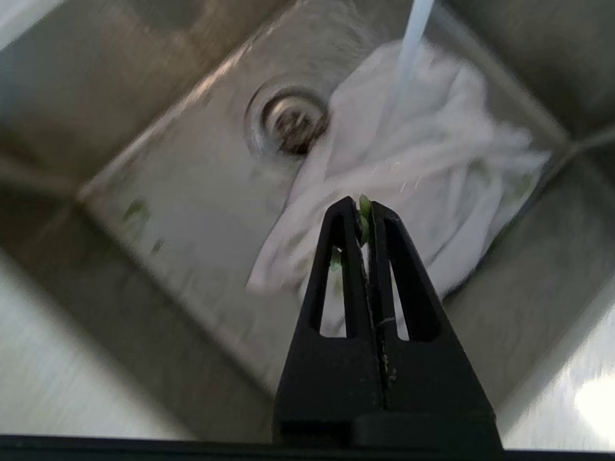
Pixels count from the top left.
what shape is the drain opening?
Round

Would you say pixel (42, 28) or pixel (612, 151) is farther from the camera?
pixel (612, 151)

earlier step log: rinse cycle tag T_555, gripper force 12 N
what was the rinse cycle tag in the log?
T_555

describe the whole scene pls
A black two-fingered gripper points down into a metal sink. Water is running onto a crumpled white cloth lying next to the drain. A few small green bits are scattered on the sink floor, and the image is a bit blurry.

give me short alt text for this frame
Gripper above a metal sink with running water

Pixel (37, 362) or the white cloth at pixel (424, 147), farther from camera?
the white cloth at pixel (424, 147)

